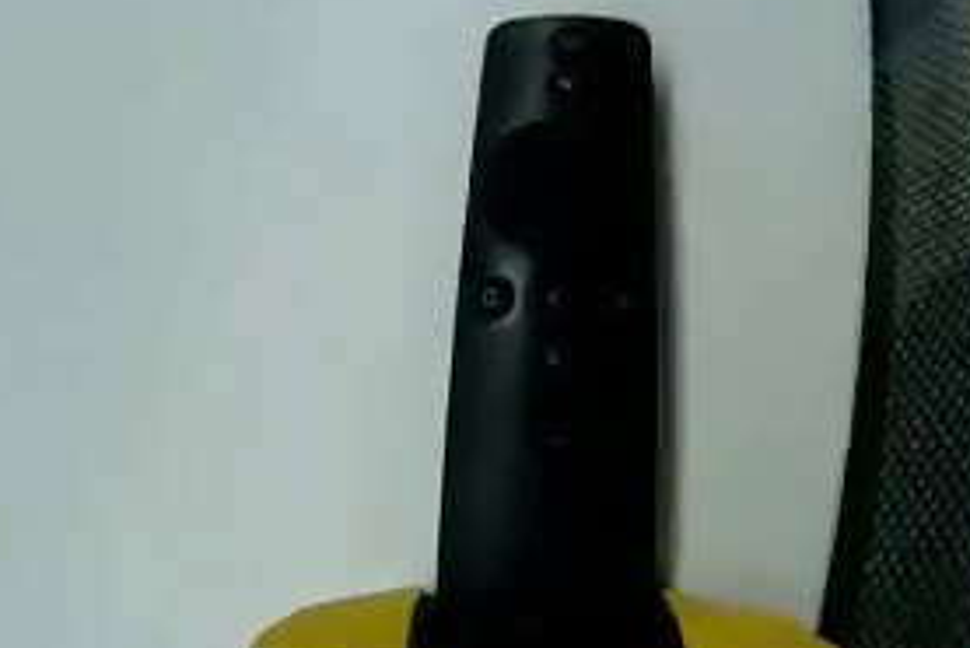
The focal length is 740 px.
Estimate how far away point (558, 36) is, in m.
0.140
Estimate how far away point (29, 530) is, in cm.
13.0
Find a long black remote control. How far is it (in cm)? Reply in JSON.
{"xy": [541, 625], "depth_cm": 10.3}
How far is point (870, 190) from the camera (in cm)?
15.6
